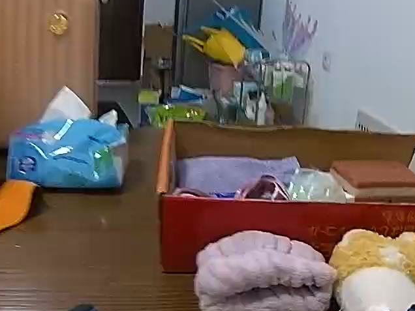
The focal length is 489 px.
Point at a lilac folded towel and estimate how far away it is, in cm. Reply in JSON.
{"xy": [263, 283], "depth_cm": 33.2}
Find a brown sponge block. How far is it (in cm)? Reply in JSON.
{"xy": [377, 178], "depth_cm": 55.4}
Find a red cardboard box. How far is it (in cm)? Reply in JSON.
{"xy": [223, 216], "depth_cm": 37.2}
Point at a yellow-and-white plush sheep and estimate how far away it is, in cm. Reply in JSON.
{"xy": [387, 289], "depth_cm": 31.2}
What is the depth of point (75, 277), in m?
0.369
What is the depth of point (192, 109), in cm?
294.5
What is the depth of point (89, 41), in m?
0.585
